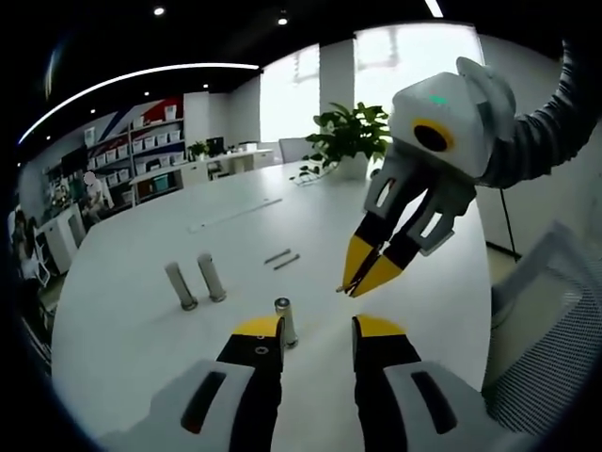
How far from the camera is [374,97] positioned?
7.450 feet

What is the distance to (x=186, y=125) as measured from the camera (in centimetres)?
396.7

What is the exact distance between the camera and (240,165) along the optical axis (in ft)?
11.15

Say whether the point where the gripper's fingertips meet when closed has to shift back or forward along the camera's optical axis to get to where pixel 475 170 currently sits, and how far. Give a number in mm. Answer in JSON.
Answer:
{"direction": "back", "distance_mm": 32}

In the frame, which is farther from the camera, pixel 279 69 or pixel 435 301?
pixel 279 69

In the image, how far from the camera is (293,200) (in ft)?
2.00

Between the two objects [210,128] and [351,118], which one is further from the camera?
[210,128]

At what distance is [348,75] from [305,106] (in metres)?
1.22

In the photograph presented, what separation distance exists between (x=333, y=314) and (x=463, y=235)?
0.39 metres

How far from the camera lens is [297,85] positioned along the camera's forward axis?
125.69 inches

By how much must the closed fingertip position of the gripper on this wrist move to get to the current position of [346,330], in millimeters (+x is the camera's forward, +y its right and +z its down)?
(81, 33, 51)

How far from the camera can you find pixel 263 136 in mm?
4319

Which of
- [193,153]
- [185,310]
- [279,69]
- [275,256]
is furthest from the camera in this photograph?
[279,69]

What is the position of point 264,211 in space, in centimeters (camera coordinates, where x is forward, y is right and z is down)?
(52.7, -13.1, -5.3)

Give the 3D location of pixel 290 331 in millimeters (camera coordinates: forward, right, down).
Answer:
(171, -22, 96)

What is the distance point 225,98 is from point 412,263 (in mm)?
6489

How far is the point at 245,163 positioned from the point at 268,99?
1.92 metres

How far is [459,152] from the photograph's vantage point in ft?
0.27

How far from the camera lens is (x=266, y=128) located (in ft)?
13.72

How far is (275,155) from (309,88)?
5.342 feet

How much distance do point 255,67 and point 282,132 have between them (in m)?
1.96

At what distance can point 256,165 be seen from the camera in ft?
10.89

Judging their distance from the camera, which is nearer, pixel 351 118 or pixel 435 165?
pixel 435 165

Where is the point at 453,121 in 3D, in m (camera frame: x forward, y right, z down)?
(0.072, 0.072, -0.056)

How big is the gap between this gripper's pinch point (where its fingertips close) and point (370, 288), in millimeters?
54

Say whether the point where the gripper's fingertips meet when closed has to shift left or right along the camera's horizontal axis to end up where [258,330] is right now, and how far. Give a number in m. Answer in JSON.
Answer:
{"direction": "left", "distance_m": 0.030}

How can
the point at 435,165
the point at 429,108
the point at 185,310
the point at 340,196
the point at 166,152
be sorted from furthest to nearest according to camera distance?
the point at 166,152 > the point at 340,196 > the point at 185,310 > the point at 435,165 > the point at 429,108
